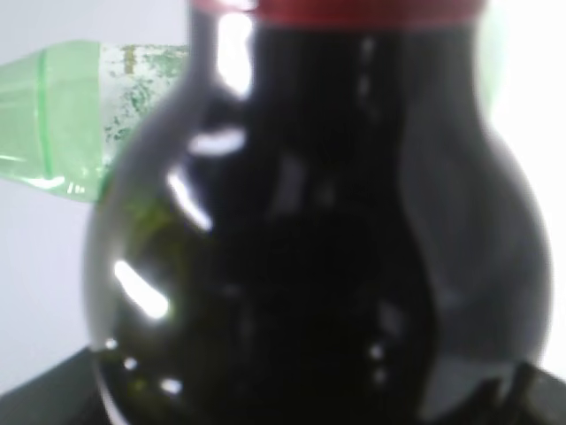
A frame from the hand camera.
The camera depth at the point at (522, 398) is 6.8 cm.
Of the point at (507, 44) and the point at (128, 104), the one farther from the camera is the point at (507, 44).
In this image, the depth of the point at (43, 63) is roughly 14.9 cm.
The depth of the point at (537, 42) is 16.0 cm.
The distance between the lens and the point at (524, 116) is 16.8 cm.
Straight-line distance, the point at (43, 63) to the point at (507, 44): 17.2 cm.
From where the picture was taken, the point at (552, 31) is about 15.4 cm away.
